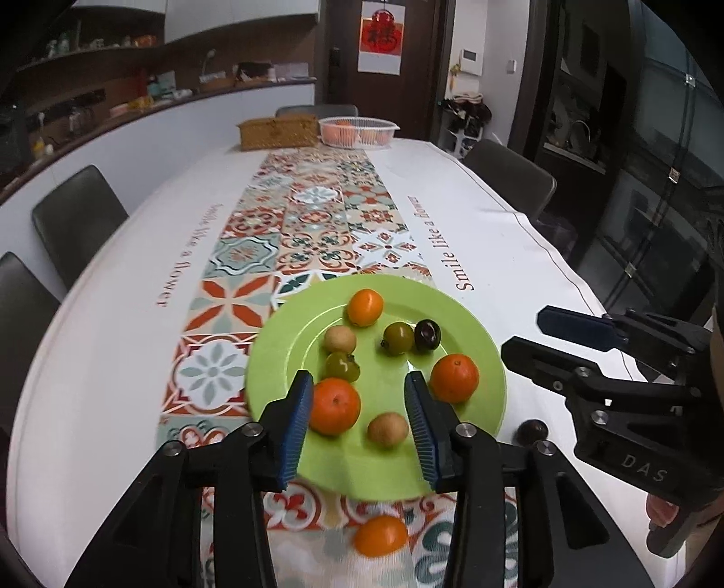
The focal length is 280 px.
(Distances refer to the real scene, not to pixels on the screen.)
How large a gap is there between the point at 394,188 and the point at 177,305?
456 mm

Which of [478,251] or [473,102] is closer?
[478,251]

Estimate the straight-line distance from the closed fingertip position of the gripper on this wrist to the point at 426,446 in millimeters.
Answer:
56

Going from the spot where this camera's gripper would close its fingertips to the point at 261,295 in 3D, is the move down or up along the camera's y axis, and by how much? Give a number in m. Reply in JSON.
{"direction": "up", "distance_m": 0.048}

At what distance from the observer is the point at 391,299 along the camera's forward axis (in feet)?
0.931

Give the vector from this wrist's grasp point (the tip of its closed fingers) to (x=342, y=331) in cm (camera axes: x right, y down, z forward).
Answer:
(-1.3, -1.4, 10.1)

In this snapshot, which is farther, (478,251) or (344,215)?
(344,215)

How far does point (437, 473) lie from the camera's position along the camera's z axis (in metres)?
0.066

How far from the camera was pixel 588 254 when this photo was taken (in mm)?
1061

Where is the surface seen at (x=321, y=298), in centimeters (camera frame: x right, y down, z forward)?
(-3.7, -0.8, 27.3)

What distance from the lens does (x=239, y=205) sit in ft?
1.501

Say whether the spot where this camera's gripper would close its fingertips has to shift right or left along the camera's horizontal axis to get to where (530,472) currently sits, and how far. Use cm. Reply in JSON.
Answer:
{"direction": "right", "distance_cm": 5.1}

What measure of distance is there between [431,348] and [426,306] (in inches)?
2.16

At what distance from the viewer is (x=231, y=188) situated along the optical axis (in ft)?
1.707

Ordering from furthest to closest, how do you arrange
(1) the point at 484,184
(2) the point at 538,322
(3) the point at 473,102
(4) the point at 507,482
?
(3) the point at 473,102
(1) the point at 484,184
(2) the point at 538,322
(4) the point at 507,482

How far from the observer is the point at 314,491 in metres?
0.165

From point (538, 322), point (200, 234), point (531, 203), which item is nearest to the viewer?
point (538, 322)

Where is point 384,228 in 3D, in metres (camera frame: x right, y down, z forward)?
(0.039, -0.121, 0.413)

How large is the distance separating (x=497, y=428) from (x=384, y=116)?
7.747 feet

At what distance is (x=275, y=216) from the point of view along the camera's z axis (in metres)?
0.426

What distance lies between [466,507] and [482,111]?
2.205 metres

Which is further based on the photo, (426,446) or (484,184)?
(484,184)

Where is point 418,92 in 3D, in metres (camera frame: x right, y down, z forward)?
(0.481, -1.742, 1.717)

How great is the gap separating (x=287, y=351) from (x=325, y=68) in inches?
86.88

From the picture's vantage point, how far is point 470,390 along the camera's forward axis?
0.653 ft

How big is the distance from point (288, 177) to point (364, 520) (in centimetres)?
61.6

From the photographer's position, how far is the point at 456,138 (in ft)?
5.519
